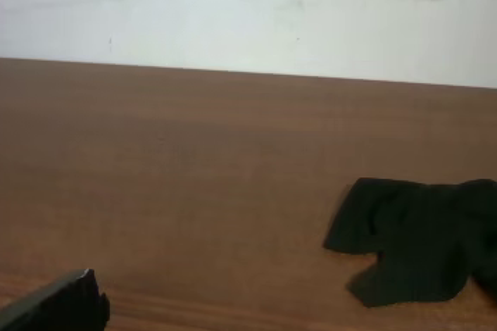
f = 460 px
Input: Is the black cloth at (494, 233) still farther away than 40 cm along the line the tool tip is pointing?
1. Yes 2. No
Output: 2
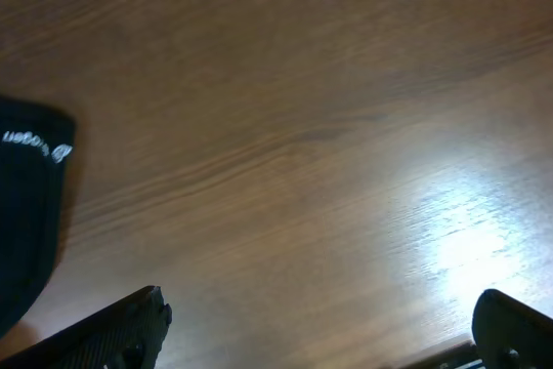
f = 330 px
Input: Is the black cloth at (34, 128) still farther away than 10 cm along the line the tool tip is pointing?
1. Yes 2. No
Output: 1
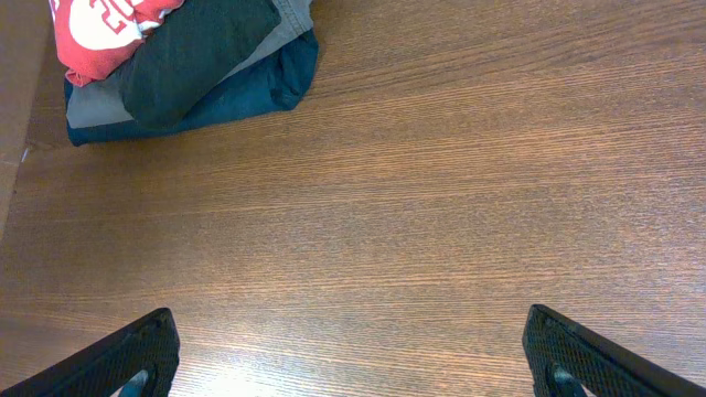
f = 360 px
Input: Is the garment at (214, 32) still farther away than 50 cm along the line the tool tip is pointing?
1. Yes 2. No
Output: 2
